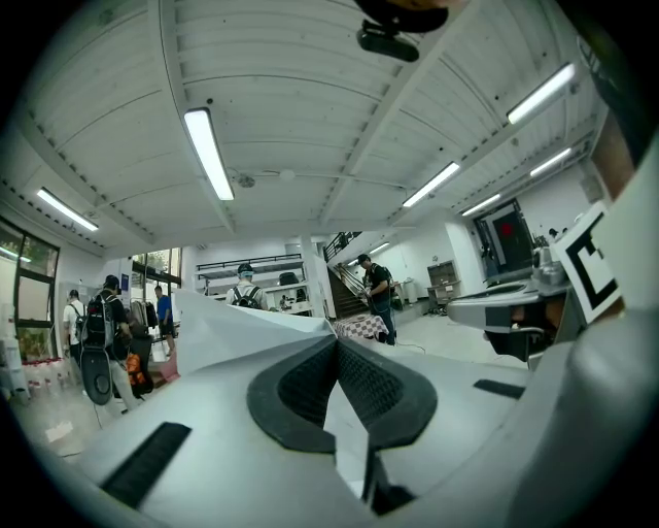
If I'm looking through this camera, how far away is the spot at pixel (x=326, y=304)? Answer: 526 cm
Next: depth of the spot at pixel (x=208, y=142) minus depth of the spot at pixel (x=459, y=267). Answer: -265 cm
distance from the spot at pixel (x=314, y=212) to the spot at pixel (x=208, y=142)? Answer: 239 cm
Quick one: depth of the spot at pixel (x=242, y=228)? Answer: 297 cm
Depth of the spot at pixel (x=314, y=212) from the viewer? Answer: 319 cm
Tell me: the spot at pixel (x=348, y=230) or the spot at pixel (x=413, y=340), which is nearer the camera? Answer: the spot at pixel (x=413, y=340)
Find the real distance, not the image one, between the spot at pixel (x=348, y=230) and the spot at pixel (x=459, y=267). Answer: 320 cm
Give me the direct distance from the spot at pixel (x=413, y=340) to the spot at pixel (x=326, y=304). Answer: 327 cm
